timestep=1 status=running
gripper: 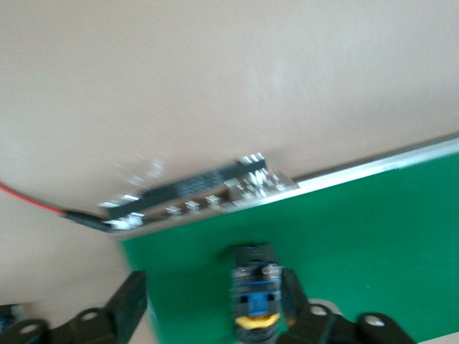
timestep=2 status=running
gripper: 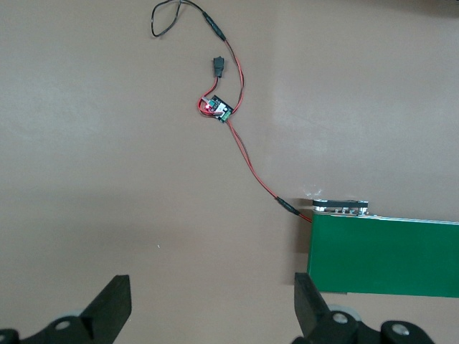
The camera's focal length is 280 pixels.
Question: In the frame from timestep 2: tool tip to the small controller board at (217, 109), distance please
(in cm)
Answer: 44cm

